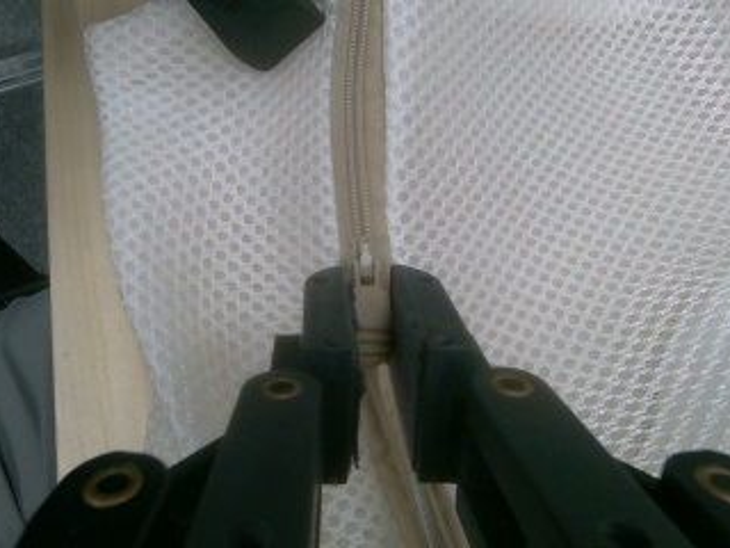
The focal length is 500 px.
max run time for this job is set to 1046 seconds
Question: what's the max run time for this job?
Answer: 1046 seconds

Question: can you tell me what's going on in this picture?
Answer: a dark two-fingered gripper is holding the pull of a beige zipper on a white mesh fabric item lying on a light wooden surface.

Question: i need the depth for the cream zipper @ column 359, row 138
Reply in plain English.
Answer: Depth: 12.8 centimeters.

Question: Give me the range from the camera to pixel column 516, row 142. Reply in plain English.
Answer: I'd estimate 15.5 centimeters.

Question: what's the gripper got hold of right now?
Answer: a beige zipper pull

